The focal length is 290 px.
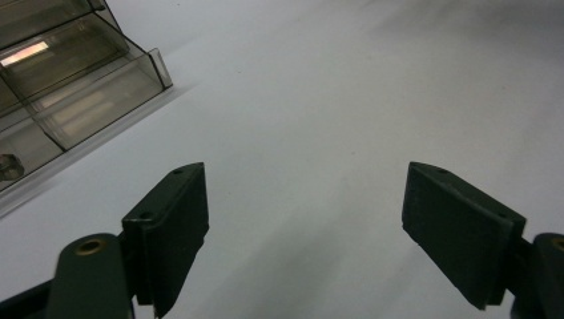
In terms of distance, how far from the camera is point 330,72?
0.220m

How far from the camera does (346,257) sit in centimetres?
13.8

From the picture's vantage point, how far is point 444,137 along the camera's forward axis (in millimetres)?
180

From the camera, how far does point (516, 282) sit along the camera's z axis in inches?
2.43

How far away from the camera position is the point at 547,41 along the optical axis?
0.776ft

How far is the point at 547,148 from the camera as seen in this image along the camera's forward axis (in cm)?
17.3

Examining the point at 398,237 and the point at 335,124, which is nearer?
the point at 398,237

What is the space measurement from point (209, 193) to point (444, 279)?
0.124 m

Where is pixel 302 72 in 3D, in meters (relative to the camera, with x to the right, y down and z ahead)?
(0.016, -0.067, 0.220)

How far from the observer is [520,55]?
22.7 centimetres

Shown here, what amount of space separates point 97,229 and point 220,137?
0.083m

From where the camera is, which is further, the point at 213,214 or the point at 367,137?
the point at 367,137

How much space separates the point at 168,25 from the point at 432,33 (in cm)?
23.6

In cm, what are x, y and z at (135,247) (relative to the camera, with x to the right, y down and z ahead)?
(-3.4, 2.1, 6.7)

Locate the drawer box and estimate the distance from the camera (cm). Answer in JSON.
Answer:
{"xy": [72, 87], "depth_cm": 21.4}

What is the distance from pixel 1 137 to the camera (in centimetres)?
18.7

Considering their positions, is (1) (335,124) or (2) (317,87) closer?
(1) (335,124)

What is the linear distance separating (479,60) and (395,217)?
163 millimetres
